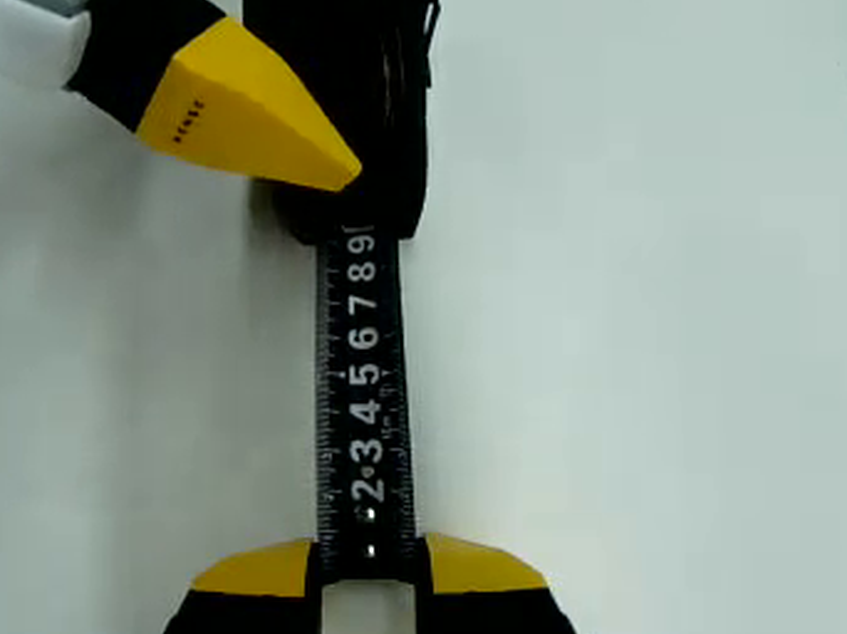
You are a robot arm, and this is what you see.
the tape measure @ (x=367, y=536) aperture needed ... 2.2 cm
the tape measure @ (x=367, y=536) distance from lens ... 11.1 cm
